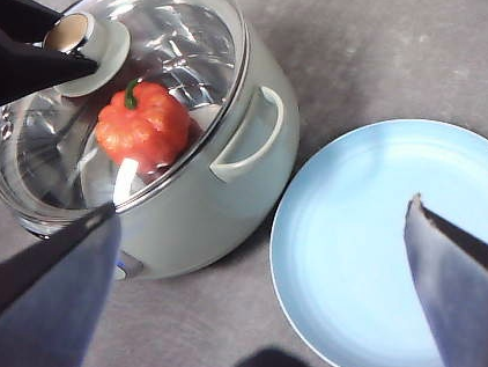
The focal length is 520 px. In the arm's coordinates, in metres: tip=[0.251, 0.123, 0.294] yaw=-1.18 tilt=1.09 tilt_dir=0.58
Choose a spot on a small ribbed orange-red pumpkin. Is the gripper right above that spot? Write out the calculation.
Small ribbed orange-red pumpkin: pixel (141, 126)
Spot straight below the gripper: below the image
Offset right in the image ≈ -0.166 m
Offset up in the image ≈ 0.198 m
Image right, in the arm's axes = (cos(yaw), sin(yaw)) = (cos(-1.18), sin(-1.18)) = (0.381, -0.925)
Image up, in the arm's axes = (-sin(yaw), cos(yaw)) = (0.925, 0.381)
Move = offset right × image right + offset up × image up = -0.166 × (0.381, -0.925) + 0.198 × (0.925, 0.381) = (0.120, 0.229) m
Target = tip + move = (0.251, 0.123) + (0.120, 0.229) = (0.371, 0.352) m
Length of the move = √(0.120² + 0.229²) = 0.259 m
Lined up (within 0.02 m)? 0.259 ≥ 0.02, so no
